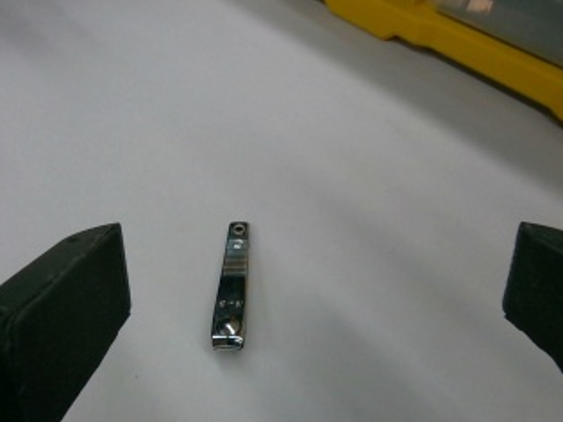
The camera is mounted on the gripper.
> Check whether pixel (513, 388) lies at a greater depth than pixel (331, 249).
No
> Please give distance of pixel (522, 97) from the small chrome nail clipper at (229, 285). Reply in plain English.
I'd say 199 mm.
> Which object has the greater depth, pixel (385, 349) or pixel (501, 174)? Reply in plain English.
Pixel (501, 174) is more distant.
